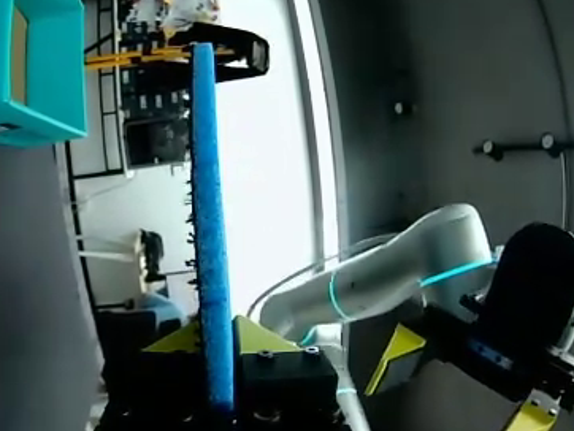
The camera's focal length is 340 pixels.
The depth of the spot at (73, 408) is 1.8 feet.
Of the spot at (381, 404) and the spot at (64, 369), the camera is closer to the spot at (64, 369).
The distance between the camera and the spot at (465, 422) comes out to 8.1 feet.
